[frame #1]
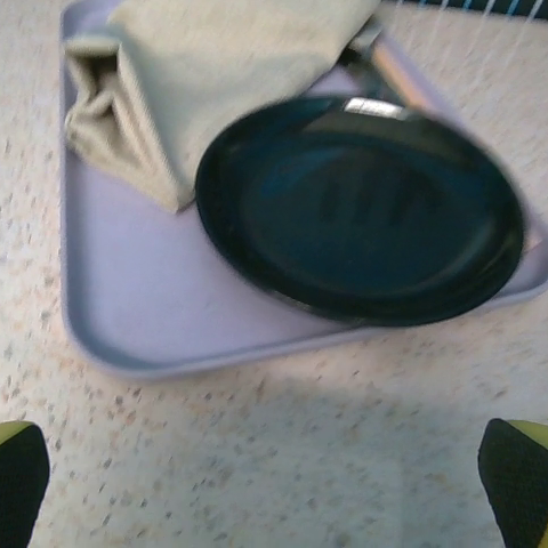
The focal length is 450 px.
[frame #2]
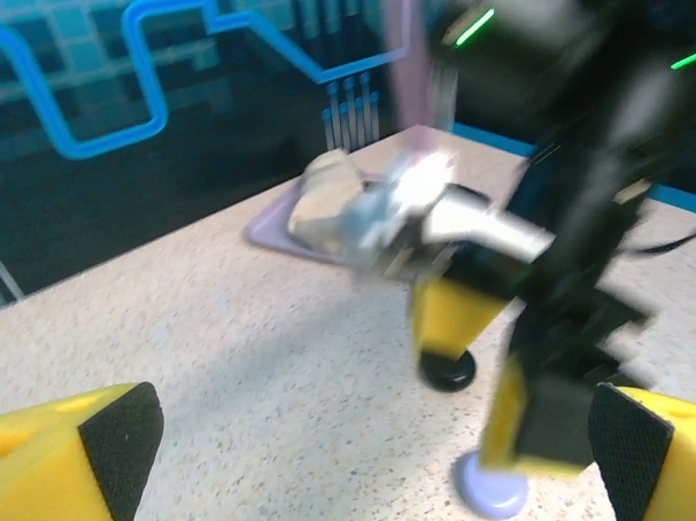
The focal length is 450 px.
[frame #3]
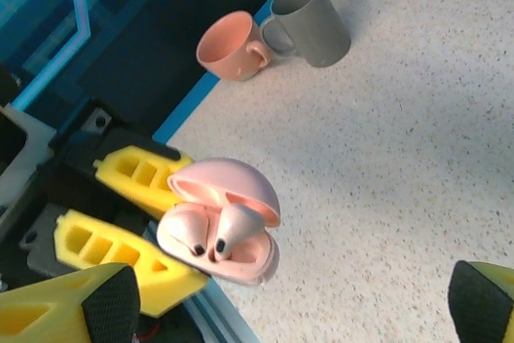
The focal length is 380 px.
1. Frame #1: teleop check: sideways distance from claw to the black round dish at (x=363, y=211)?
4.8 centimeters to the right, more or less.
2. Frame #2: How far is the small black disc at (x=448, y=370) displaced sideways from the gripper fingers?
6.8 centimeters to the right.
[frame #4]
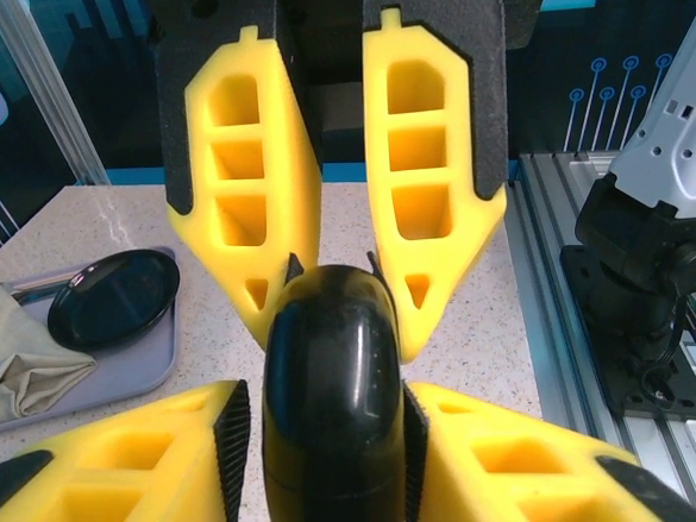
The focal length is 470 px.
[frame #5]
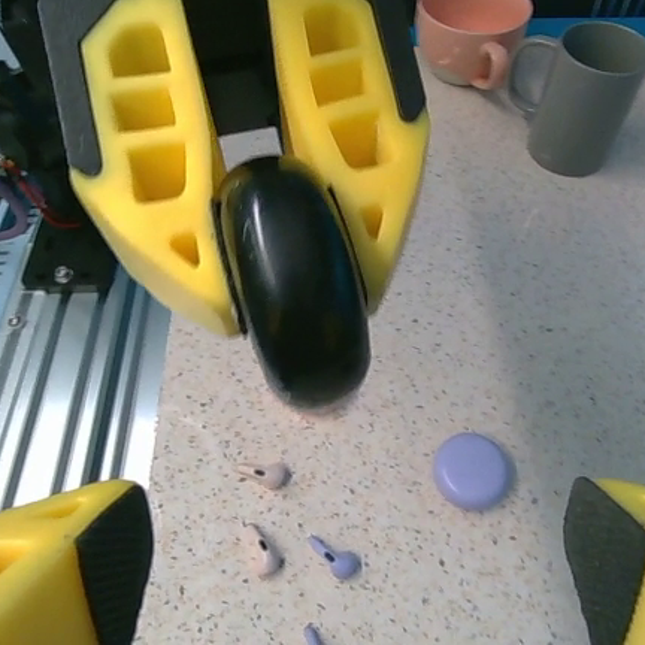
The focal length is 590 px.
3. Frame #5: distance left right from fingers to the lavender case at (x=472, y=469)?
Approximately 7.6 centimeters to the right.
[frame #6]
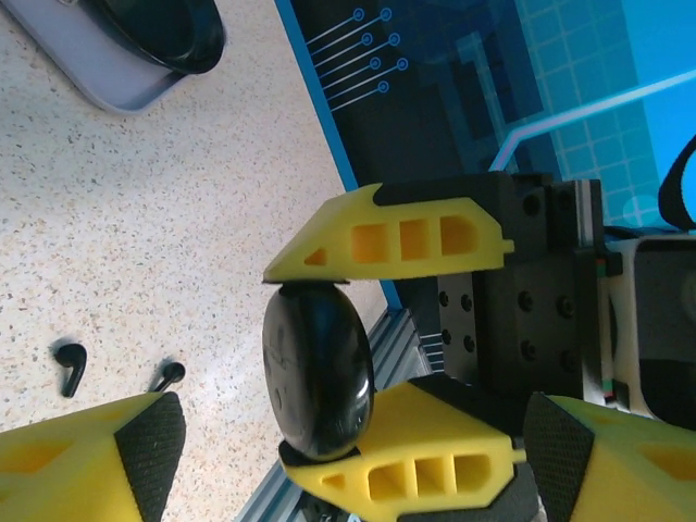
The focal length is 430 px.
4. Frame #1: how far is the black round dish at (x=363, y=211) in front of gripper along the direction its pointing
Estimated 13.3 centimeters.
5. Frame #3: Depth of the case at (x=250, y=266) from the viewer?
I'd say 13.9 centimeters.
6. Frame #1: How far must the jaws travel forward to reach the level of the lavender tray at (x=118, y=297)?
9.5 centimeters more.
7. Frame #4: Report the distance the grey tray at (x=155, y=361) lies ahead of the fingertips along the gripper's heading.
Approximately 28.6 centimeters.
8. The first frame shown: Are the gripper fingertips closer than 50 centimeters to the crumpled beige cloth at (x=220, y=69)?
Yes
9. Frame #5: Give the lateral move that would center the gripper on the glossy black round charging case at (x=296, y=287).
Roughly 1.0 centimeters to the left.
